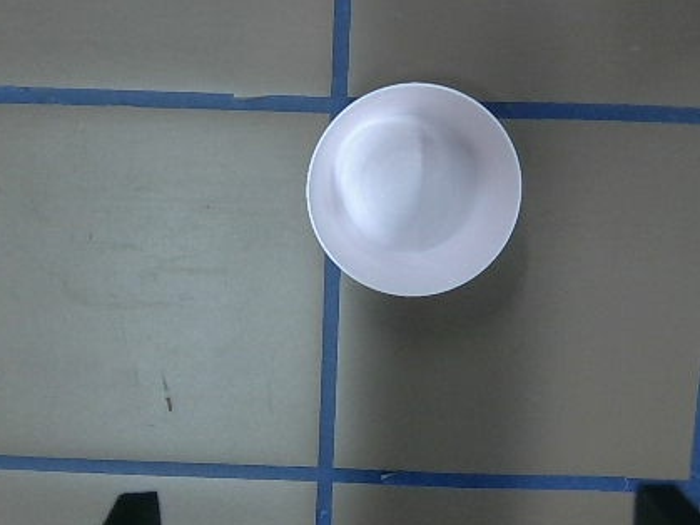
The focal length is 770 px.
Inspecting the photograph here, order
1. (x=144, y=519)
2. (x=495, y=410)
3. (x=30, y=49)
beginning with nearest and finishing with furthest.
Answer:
(x=144, y=519) → (x=30, y=49) → (x=495, y=410)

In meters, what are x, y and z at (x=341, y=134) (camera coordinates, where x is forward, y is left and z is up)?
(0.443, 0.005, 0.074)

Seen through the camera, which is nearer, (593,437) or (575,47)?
(575,47)

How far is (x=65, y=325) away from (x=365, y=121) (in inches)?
8.99

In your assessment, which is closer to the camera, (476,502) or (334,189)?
(334,189)

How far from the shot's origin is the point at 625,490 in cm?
51.3

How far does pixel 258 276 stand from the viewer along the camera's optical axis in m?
0.48

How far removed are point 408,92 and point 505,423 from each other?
8.75 inches

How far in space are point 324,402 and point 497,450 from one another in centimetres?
11.5

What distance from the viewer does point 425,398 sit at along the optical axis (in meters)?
0.50

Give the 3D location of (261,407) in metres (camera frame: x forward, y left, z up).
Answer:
(0.501, 0.057, -0.093)

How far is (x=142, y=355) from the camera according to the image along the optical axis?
0.49m

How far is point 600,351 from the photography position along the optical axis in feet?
1.62

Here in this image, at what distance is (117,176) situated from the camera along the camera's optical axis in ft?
1.54

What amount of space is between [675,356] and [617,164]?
0.13m

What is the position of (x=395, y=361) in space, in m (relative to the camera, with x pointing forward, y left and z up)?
(0.495, -0.028, -0.063)

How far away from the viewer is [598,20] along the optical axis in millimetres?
453

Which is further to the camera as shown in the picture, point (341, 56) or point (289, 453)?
point (289, 453)

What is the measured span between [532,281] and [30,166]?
0.32 m

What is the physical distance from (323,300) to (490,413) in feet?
0.43

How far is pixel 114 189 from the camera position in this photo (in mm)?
472

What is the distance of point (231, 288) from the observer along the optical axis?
19.09 inches

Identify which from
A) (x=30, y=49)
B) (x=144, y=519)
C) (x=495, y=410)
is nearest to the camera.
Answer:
(x=144, y=519)
